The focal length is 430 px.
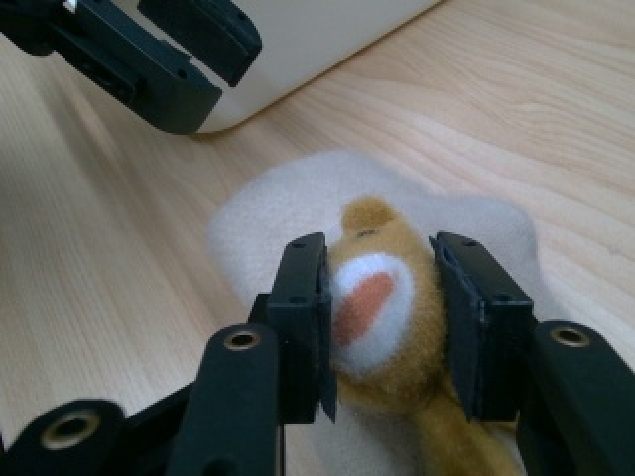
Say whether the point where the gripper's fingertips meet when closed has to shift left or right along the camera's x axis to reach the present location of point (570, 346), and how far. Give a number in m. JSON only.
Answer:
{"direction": "right", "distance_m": 0.022}

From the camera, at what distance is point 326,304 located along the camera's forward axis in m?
0.08

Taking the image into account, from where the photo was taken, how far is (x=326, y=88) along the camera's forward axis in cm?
25.6

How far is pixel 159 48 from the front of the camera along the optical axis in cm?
12.0

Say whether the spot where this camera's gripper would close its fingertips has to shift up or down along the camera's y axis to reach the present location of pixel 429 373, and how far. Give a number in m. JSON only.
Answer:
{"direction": "down", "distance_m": 0.022}

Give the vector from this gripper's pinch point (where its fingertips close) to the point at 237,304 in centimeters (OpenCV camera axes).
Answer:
(-5.0, 2.2, 7.5)

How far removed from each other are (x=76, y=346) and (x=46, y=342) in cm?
1.6

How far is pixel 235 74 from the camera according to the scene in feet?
0.50

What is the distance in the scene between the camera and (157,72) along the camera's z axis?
0.12 meters

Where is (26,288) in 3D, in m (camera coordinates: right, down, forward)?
(-0.139, 0.024, 0.215)

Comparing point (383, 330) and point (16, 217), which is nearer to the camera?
point (383, 330)

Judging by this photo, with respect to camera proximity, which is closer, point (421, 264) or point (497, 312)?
point (497, 312)

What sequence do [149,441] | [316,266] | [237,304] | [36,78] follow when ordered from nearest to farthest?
[149,441] → [316,266] → [237,304] → [36,78]

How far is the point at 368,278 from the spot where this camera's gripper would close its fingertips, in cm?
2.1

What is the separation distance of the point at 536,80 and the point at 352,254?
19.4 centimetres

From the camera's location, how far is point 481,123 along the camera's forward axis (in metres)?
0.22

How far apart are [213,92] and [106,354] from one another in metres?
0.12

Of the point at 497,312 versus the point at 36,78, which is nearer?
the point at 497,312

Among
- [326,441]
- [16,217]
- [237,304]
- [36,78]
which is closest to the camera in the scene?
[326,441]

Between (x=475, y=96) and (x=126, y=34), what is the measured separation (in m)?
0.18

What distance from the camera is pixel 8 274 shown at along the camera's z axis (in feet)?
0.73

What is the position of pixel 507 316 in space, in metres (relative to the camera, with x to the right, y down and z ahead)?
(0.031, 0.013, 0.069)

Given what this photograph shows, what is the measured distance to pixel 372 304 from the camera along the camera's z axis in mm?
89

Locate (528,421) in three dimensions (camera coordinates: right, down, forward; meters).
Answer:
(0.034, 0.030, 0.068)

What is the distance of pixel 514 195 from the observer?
0.19 metres

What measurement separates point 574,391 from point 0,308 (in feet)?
0.79

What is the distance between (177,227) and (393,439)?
0.14m
